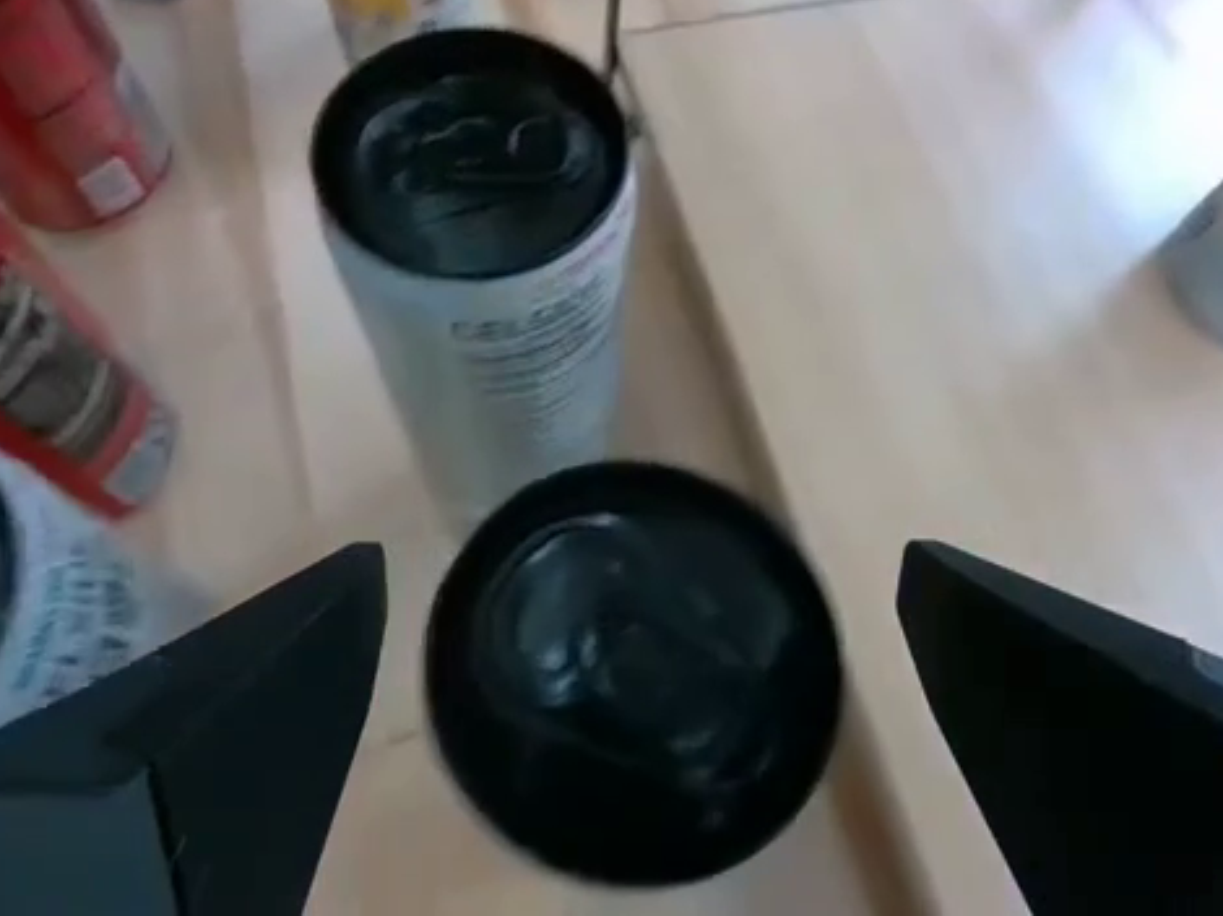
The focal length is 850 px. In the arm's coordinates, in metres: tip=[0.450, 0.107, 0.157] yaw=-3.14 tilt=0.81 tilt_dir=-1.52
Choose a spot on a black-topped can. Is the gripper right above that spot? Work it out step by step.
Black-topped can: at (636, 662)
Spot straight below the gripper: (663, 590)
Gap right in the image ≈ -0.004 m
Gap up in the image ≈ -0.009 m
Image right, in the arm's axes = (cos(yaw), sin(yaw)) = (cos(-3.14), sin(-3.14)) = (-1.000, -0.002)
Image up, in the arm's axes = (-sin(yaw), cos(yaw)) = (0.002, -1.000)
Move = gap right · image right + gap up · image up = -0.004 · (-1.000, -0.002) + (-0.009) · (0.002, -1.000) = (0.004, 0.009) m
New position = tip + move = (0.450, 0.107) + (0.004, 0.009) = (0.454, 0.116) m
Length of the move = √(0.004² + 0.009²) = 0.010 m
Lined up (within 0.02 m)? 0.010 < 0.02, so yes
